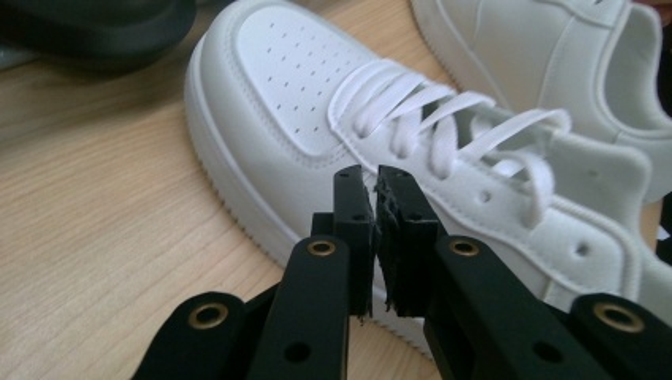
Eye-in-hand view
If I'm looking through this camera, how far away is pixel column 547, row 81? 219 mm.
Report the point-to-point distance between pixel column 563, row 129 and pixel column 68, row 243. 202 mm.
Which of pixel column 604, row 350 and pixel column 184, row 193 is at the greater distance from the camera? Pixel column 184, row 193.
